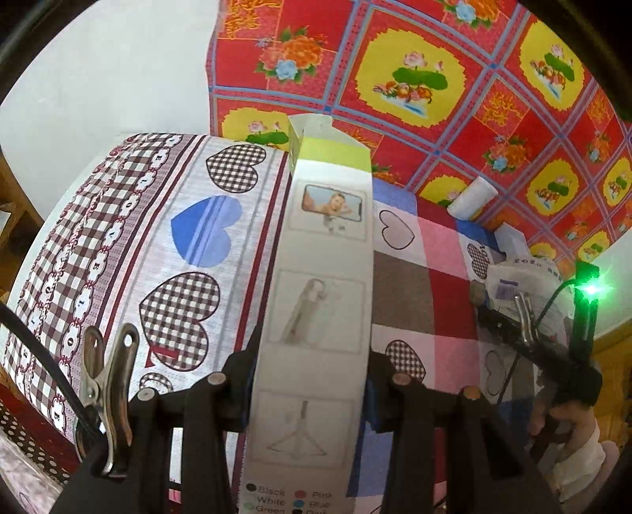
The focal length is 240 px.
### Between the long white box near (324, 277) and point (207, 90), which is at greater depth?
Point (207, 90).

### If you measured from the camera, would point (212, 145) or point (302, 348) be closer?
Point (302, 348).

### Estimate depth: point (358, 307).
About 9.3 centimetres.

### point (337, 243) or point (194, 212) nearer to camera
Point (337, 243).

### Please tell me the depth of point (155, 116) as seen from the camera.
About 25.5 centimetres.

